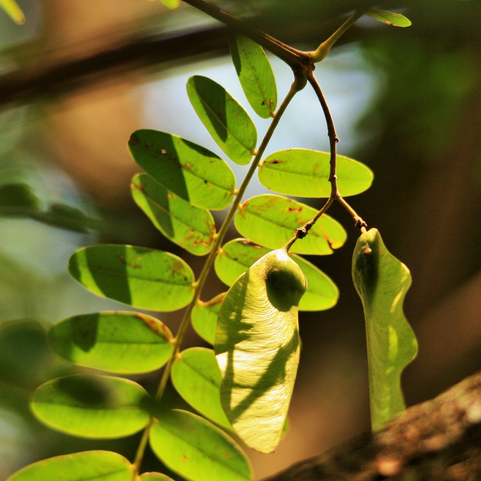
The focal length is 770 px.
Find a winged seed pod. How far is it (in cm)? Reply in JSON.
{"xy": [259, 348], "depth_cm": 24.2}
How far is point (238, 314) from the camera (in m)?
0.249
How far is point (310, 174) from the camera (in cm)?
31.4
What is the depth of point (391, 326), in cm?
25.9
